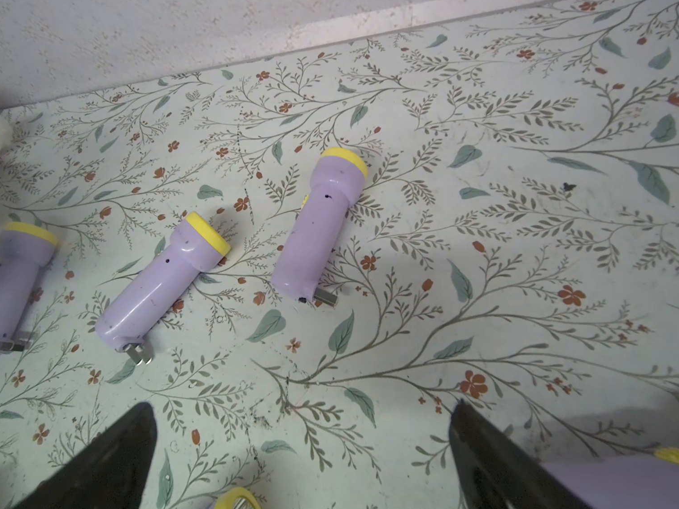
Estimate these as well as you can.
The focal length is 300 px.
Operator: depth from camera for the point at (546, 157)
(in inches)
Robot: Around 11.1 inches
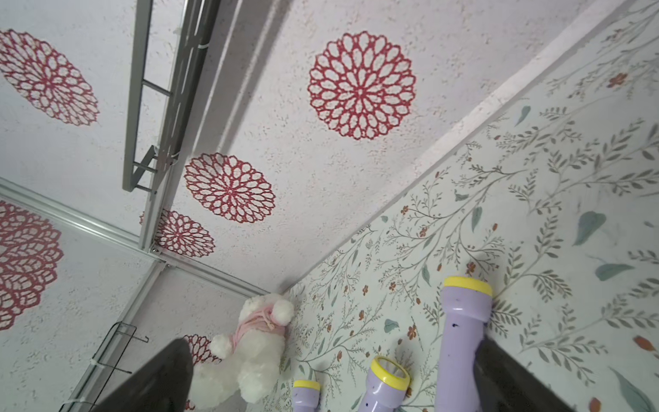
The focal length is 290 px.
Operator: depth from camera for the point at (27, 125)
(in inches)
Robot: Around 23.8 inches
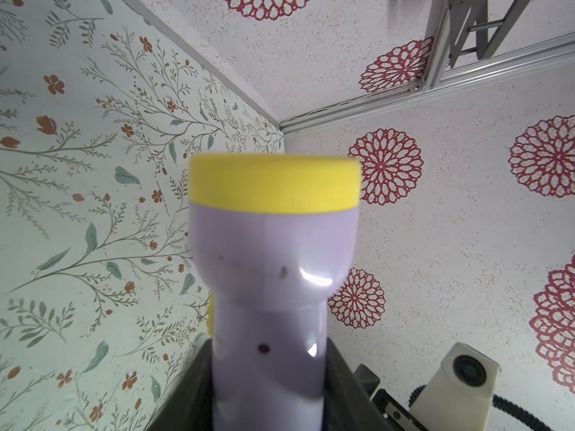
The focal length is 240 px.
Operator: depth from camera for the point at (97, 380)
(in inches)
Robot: Around 8.7 inches
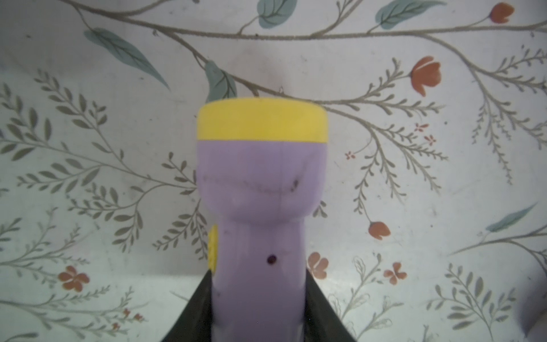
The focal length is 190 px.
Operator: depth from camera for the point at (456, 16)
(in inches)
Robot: Around 3.4 inches
